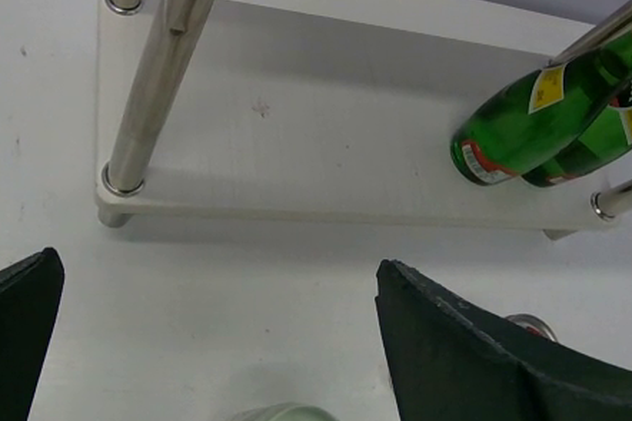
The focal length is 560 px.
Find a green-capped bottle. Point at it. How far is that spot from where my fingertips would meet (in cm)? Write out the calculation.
Where the fingertips would meet: at (217, 269), depth ~ 14.9 cm
Green-capped bottle: at (525, 123), depth ~ 42.8 cm
Forward = object depth - fingertip depth = 42.8 - 14.9 = 27.9 cm
Right of the fingertips ~ 22.6 cm
Down from the fingertips ~ -7.8 cm
Distance = sqrt(forward**2 + right**2 + down**2) = sqrt(27.9**2 + 22.6**2 + (-7.8)**2) = 36.7 cm
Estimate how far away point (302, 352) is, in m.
0.45
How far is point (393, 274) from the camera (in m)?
0.14
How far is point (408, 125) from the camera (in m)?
0.50
